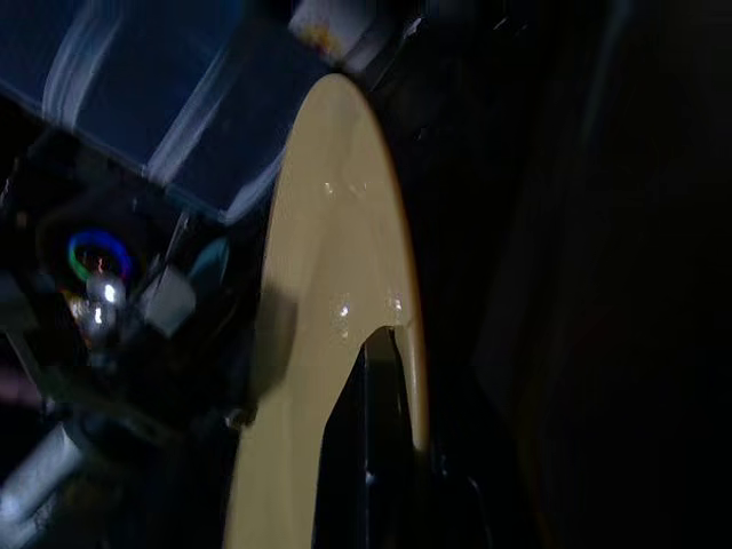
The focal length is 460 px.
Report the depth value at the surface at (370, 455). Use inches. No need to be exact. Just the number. 3
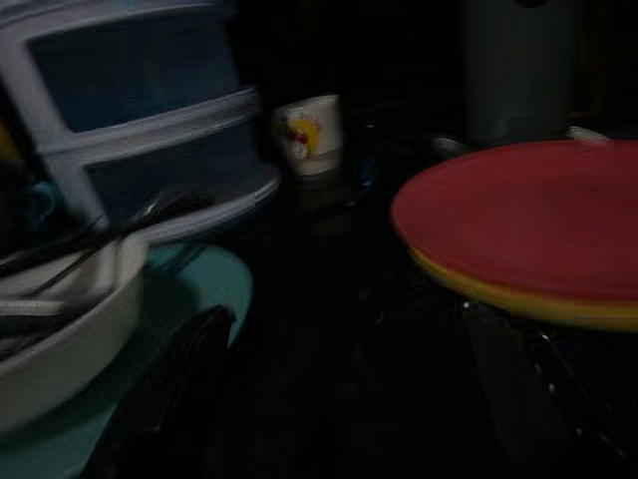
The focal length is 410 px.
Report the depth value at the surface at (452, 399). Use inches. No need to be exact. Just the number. 7
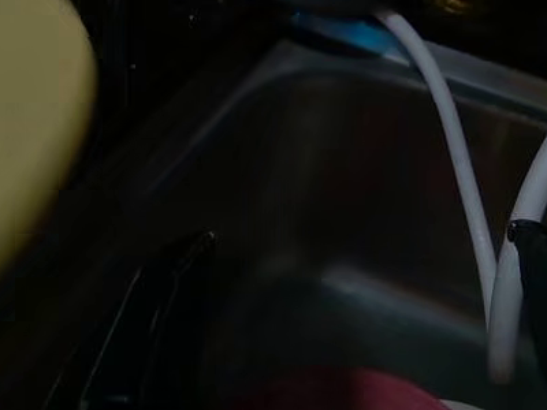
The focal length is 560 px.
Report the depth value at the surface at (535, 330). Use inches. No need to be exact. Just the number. 4
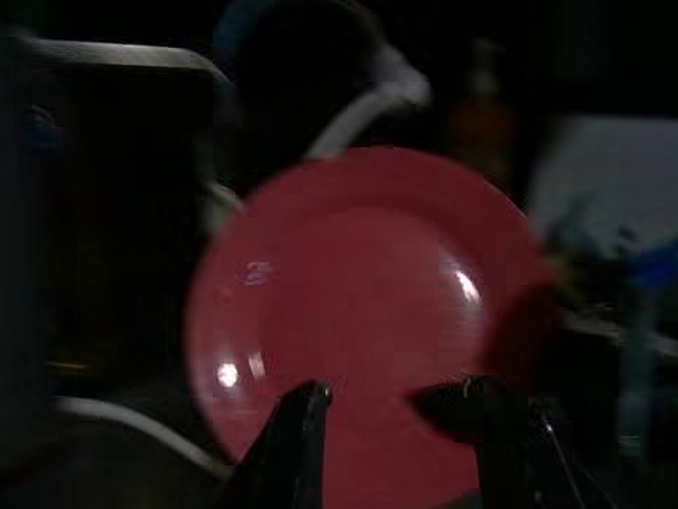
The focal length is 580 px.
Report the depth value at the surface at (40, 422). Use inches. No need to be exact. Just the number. 14
